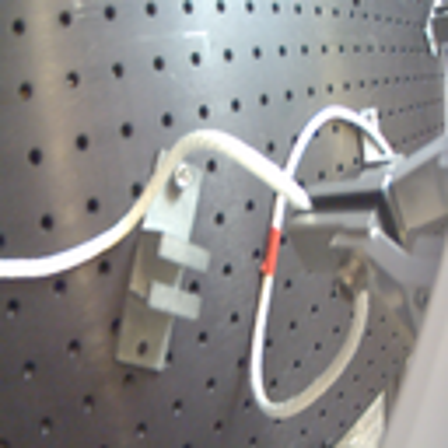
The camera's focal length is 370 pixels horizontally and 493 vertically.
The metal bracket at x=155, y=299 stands 2.9 cm high.
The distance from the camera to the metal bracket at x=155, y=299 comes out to 17.0 cm.
